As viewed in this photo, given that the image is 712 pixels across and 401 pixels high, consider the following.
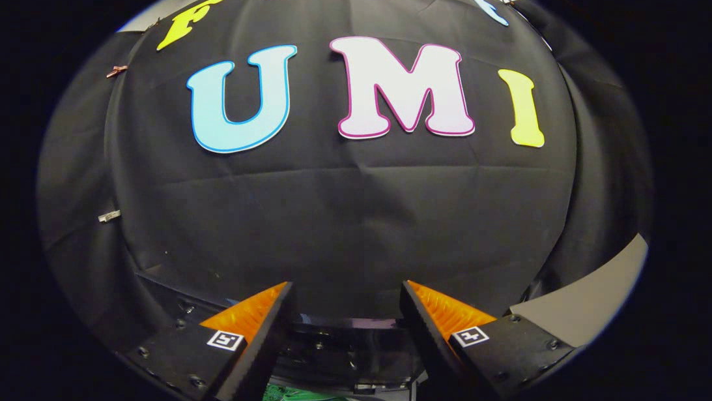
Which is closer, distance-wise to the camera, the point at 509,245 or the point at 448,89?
the point at 448,89

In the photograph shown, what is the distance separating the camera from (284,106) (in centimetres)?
42.8

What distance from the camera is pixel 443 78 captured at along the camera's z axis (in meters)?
0.421

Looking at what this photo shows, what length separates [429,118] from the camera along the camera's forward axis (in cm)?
45.1

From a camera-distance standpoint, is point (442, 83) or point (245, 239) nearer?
point (442, 83)

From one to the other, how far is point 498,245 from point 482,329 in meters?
0.630

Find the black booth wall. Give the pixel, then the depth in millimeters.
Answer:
[343, 220], 514 millimeters

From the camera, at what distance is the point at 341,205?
1.651ft

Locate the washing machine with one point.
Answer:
(343, 347)

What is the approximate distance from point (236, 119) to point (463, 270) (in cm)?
79.8

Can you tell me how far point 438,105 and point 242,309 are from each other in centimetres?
55.2

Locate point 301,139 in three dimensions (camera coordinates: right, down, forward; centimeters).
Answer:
(-12.3, -16.0, 45.4)

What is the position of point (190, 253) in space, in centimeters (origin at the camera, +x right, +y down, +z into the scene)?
(-53.8, 19.7, 52.1)

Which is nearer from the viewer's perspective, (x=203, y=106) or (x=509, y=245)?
(x=203, y=106)

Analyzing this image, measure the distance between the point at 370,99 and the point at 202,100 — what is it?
44.2 cm

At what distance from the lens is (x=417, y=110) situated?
1.459 ft

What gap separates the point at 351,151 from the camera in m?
0.468

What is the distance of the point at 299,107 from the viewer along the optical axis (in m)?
0.432

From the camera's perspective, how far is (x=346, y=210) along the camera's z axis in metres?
0.507
